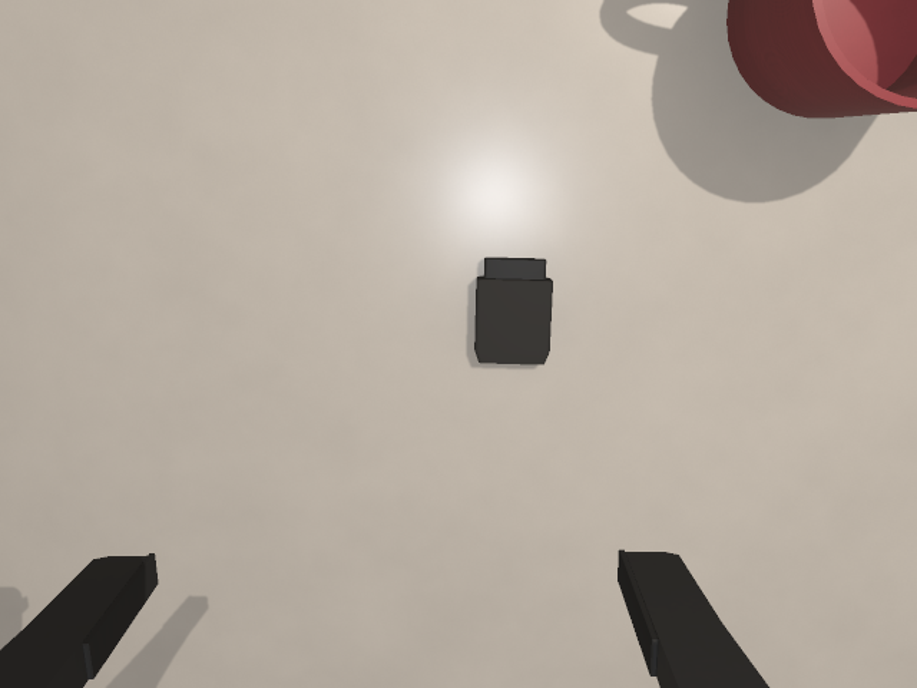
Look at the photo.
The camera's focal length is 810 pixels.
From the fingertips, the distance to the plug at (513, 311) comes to 28.0 cm.
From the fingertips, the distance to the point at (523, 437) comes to 30.5 cm.
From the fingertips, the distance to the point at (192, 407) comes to 32.7 cm.
